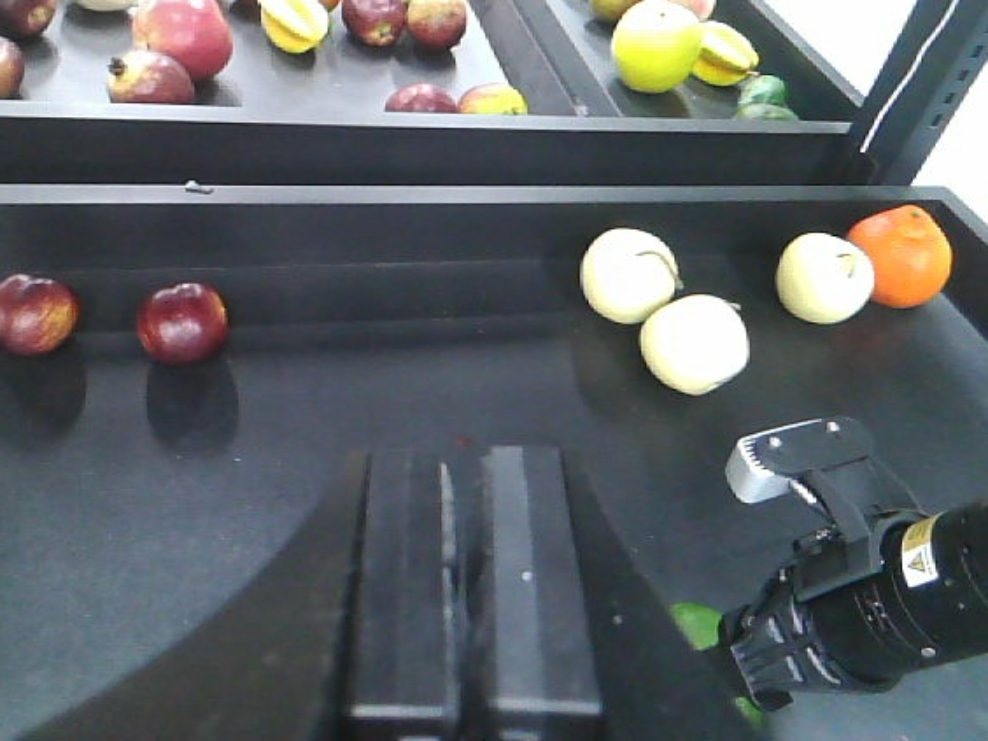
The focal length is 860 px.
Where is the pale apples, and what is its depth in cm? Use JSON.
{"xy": [629, 272], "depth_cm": 71.1}
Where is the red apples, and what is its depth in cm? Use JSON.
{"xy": [181, 323], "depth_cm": 60.7}
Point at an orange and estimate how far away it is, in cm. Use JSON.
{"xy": [904, 251], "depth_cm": 78.3}
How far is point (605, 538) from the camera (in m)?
0.098
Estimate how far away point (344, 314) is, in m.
0.709
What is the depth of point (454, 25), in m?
1.024
